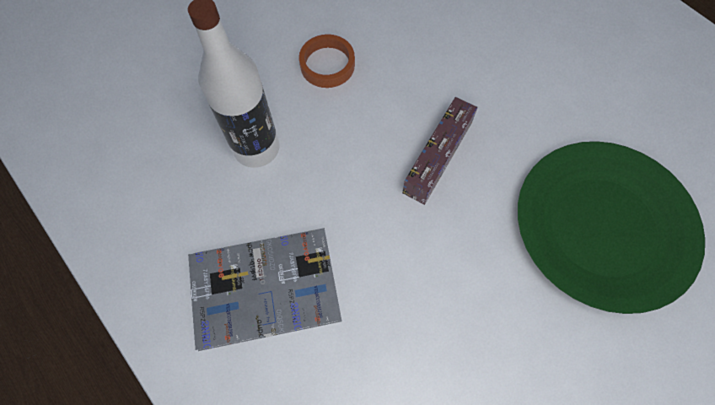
depth reading for the bottle at [233, 90]: 0.624 m
depth reading for the book at [262, 289]: 0.712 m
depth reading for point [332, 274]: 0.719 m
depth reading for the box at [439, 150]: 0.756 m
